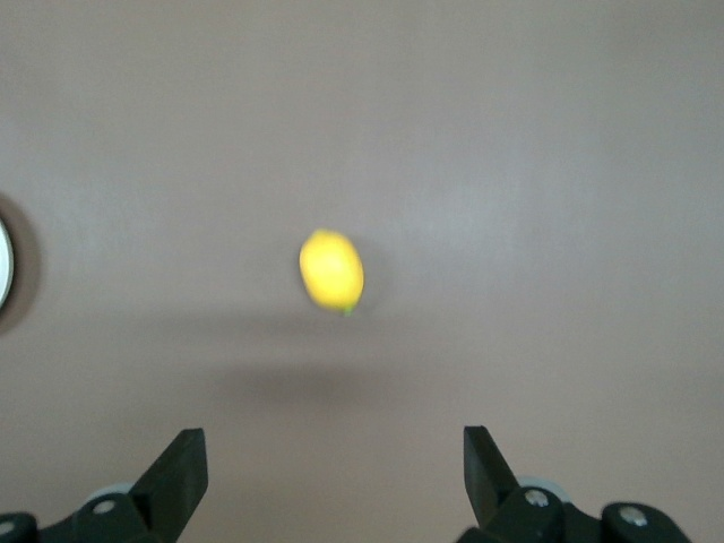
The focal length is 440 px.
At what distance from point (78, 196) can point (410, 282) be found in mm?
401

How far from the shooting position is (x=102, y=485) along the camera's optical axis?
19.34 inches

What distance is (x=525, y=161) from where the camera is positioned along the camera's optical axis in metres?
0.48

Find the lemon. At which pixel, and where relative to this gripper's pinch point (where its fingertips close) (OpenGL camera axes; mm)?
(332,270), offset (-21, 62, -261)

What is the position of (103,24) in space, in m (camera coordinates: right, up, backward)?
(-0.310, 0.296, -0.515)

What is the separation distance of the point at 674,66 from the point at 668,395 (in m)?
0.36

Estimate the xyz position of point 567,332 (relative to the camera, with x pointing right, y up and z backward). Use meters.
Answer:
(0.219, -0.063, -0.471)

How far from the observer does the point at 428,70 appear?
1.614ft

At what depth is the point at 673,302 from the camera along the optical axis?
46.5cm

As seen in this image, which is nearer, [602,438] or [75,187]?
[602,438]

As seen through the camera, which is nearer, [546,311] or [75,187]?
[546,311]

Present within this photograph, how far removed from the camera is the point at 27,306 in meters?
0.51

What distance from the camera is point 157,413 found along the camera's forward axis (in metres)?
0.49

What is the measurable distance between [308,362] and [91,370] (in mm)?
254

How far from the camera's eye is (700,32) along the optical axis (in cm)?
47.7

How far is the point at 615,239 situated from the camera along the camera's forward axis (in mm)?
472

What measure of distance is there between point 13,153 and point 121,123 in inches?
5.42
